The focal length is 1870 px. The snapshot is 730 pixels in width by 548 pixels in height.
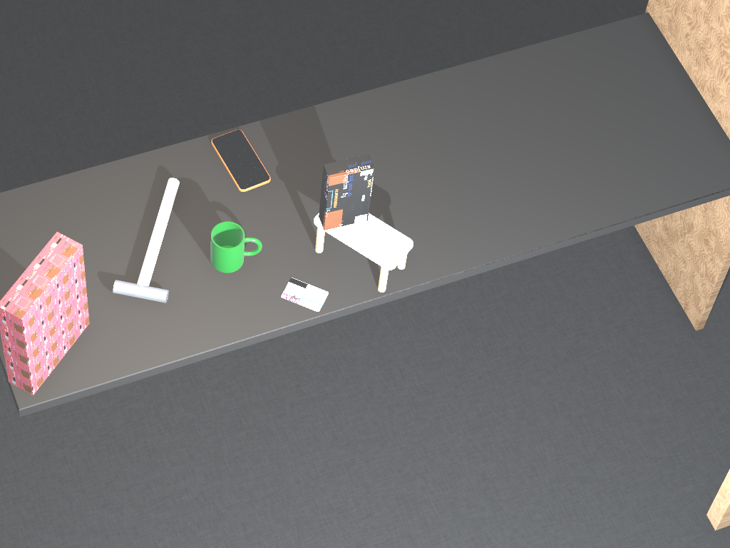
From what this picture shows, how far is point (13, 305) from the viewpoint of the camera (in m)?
3.463

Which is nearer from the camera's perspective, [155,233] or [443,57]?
[155,233]

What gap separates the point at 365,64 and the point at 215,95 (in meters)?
0.416

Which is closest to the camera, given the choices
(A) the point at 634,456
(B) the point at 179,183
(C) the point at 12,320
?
(C) the point at 12,320

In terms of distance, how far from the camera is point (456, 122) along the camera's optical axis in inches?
163.03

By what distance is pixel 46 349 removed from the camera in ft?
11.918

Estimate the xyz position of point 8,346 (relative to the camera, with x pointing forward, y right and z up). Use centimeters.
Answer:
(356.7, -68.1, -13.8)

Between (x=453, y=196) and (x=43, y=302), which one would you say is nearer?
(x=43, y=302)

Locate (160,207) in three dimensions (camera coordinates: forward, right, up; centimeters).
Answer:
(393.0, -43.1, 13.9)

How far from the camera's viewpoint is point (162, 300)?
380.8cm

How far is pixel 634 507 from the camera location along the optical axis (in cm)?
433.4

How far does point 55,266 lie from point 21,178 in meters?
1.257

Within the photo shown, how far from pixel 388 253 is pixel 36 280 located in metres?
0.735

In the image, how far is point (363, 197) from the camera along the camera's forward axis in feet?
12.396

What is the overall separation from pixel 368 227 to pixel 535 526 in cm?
89.2

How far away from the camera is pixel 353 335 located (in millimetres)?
4536

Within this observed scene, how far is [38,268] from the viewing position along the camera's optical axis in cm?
351.1
